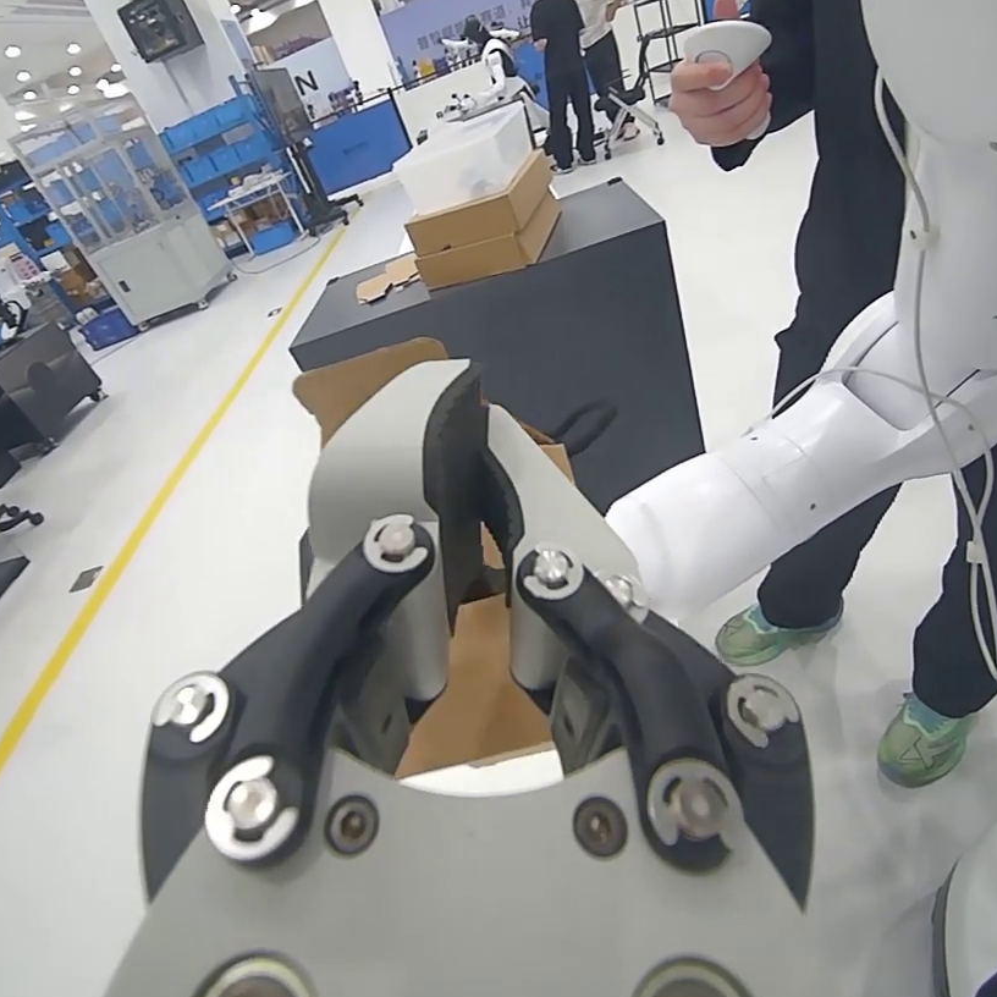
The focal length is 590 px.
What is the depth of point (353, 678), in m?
0.077
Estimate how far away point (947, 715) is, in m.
0.950
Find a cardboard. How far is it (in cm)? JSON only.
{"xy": [516, 249], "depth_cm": 101.0}
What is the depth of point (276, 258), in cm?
583.4
